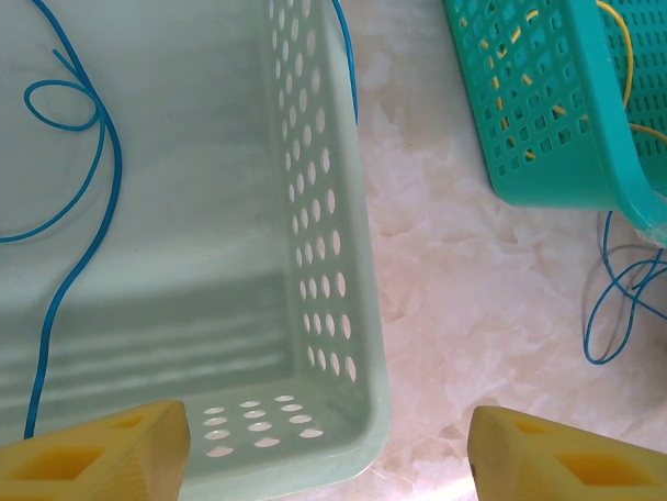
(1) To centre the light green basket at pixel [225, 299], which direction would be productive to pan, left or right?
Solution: Left.
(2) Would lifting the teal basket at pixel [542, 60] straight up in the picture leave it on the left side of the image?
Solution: No.
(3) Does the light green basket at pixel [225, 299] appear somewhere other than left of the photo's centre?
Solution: No.
